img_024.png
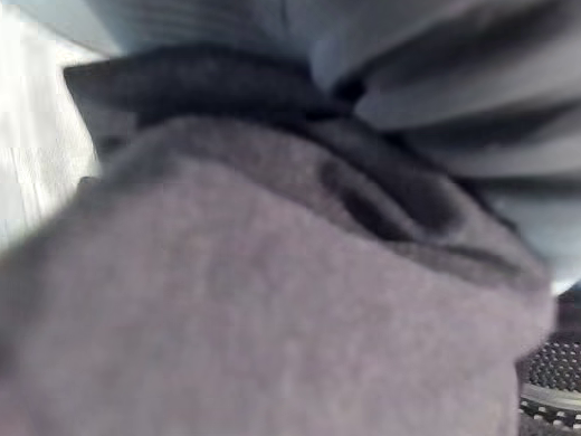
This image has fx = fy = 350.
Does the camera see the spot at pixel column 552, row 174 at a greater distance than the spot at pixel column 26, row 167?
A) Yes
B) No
B) No
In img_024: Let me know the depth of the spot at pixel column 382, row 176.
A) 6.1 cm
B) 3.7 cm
A) 6.1 cm
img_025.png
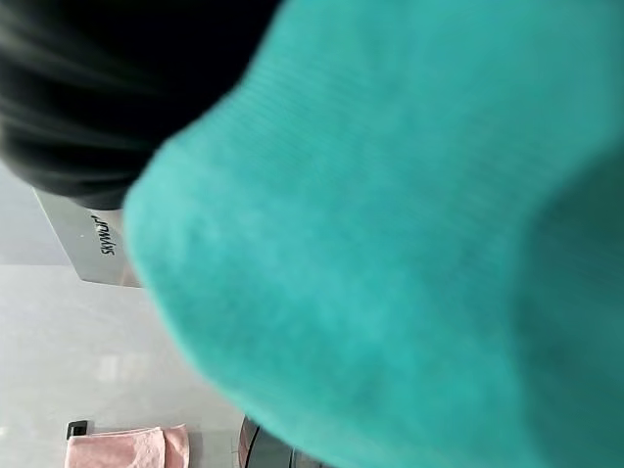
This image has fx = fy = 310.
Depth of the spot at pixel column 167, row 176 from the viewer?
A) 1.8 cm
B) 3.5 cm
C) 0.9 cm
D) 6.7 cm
D) 6.7 cm
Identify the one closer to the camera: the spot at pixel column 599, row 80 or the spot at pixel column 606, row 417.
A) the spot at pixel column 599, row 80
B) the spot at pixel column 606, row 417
A) the spot at pixel column 599, row 80
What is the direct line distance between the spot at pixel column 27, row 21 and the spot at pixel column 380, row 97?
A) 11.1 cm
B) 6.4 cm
B) 6.4 cm
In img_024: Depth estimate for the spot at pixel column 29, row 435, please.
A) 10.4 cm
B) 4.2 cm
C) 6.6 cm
B) 4.2 cm
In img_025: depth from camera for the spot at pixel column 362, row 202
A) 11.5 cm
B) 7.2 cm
B) 7.2 cm
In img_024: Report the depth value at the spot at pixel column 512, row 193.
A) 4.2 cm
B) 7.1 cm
B) 7.1 cm
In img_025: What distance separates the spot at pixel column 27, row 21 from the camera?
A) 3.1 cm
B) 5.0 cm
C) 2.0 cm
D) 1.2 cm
B) 5.0 cm
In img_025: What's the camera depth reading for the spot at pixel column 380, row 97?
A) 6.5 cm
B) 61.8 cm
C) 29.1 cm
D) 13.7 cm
A) 6.5 cm
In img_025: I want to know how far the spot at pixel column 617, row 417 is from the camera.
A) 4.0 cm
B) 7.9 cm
B) 7.9 cm
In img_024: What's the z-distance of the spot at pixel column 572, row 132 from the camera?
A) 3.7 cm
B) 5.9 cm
B) 5.9 cm
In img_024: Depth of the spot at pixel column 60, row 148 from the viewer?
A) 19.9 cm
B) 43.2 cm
B) 43.2 cm
